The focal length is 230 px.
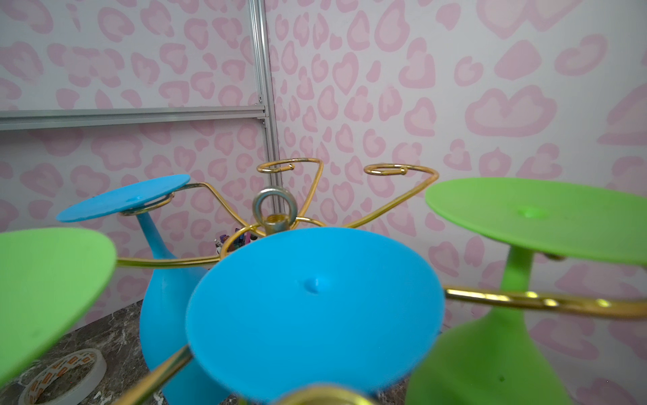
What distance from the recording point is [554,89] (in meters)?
0.285

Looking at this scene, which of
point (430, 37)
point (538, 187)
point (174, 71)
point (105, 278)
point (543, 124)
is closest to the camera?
point (105, 278)

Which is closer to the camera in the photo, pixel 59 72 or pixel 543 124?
pixel 543 124

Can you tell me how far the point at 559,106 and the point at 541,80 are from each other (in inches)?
1.53

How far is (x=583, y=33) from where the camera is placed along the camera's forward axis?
259mm

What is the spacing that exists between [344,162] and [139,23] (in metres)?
0.531

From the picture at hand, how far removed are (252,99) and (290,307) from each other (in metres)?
0.728

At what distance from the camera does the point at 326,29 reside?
1.659 ft

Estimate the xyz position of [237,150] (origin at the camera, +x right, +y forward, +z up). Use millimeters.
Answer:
(-257, 692, 151)

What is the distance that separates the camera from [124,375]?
384 millimetres

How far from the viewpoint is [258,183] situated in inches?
30.20

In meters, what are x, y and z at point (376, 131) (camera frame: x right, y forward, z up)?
(0.117, 0.477, 0.142)

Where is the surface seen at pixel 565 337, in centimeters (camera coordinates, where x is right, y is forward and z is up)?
(35.8, 33.1, -18.4)

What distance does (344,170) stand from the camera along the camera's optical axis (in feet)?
1.864

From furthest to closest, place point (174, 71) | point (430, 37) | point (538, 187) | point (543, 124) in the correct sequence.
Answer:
point (174, 71) > point (430, 37) > point (543, 124) > point (538, 187)

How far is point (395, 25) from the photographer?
0.403 metres

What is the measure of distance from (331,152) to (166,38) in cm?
45.6

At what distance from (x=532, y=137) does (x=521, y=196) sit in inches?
12.29

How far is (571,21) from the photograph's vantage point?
263 millimetres

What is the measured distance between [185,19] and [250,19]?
0.169 meters

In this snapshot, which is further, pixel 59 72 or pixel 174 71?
pixel 174 71

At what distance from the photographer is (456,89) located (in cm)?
36.0

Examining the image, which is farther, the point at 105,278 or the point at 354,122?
the point at 354,122
